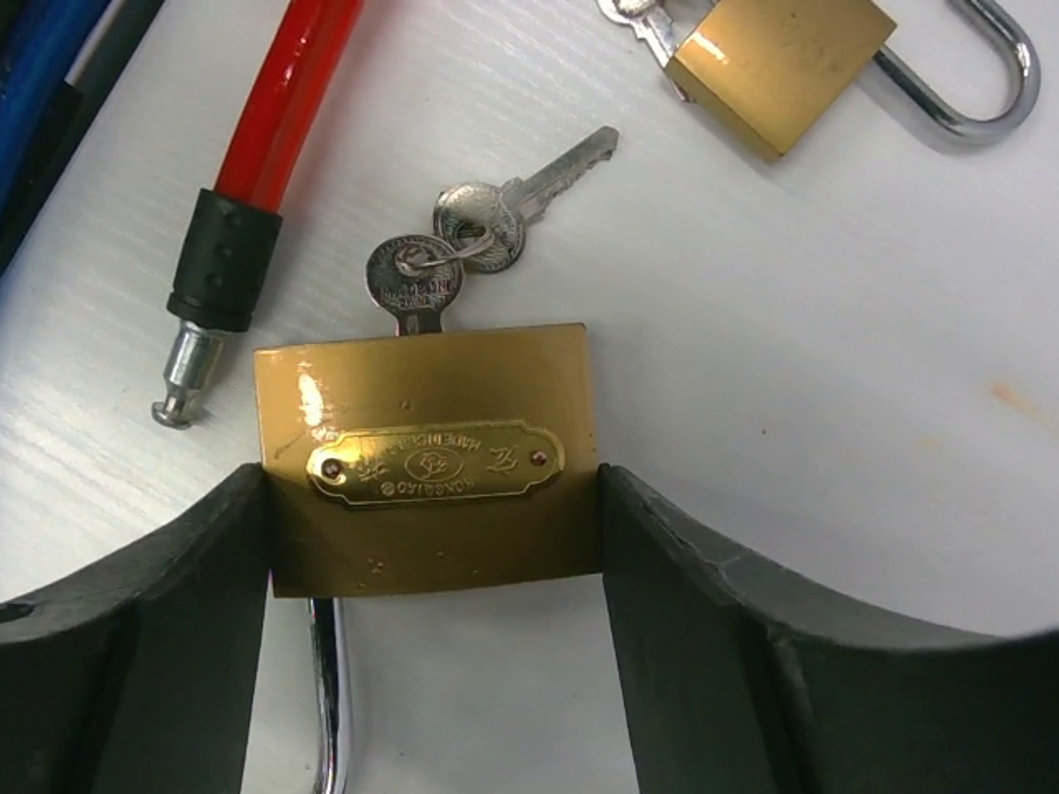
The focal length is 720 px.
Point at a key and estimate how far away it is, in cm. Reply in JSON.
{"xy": [414, 265], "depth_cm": 14.8}
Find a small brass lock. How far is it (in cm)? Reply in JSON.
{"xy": [429, 450], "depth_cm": 13.5}
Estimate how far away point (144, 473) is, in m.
0.153
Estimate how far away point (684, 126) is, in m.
0.152
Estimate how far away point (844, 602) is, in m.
0.080
